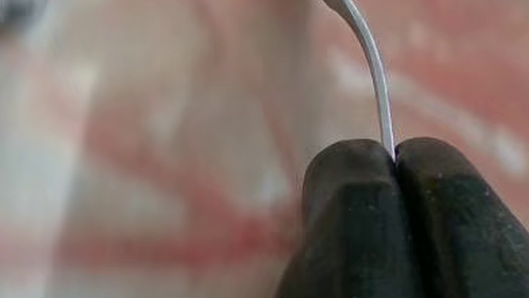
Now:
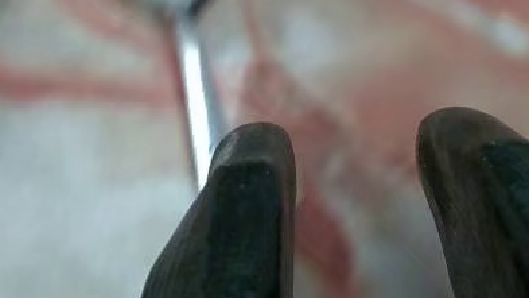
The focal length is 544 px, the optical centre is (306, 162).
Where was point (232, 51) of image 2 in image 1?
[269, 181]
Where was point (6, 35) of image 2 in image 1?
out of view
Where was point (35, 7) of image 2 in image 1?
[24, 124]
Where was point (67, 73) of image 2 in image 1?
[82, 225]
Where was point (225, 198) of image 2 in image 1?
on the gripper
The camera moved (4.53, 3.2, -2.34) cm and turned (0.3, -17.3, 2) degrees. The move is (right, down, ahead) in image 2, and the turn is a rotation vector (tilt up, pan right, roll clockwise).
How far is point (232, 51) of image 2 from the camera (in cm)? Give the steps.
Same point in image 1: (269, 181)
Lens distortion: small
Corrected for the turn = (269, 181) rotated by (-0.3, 17.3, -2) degrees = (436, 183)
Shift in x = 436 - 232 = 204 px
Pixels from centre = 436 - 306 = 130 px
Depth = (focal length * move right - pixels from centre * move ahead) / shift = (544 * 4.53 - 130 * (-2.34)) / 204 = (2464.32 - (-304.2)) / 204 = 2768.52 / 204 = 13.6 cm
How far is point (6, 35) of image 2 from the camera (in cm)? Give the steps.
Same point in image 1: out of view, so can't triangulate
Estimated depth ~ 12.3 cm
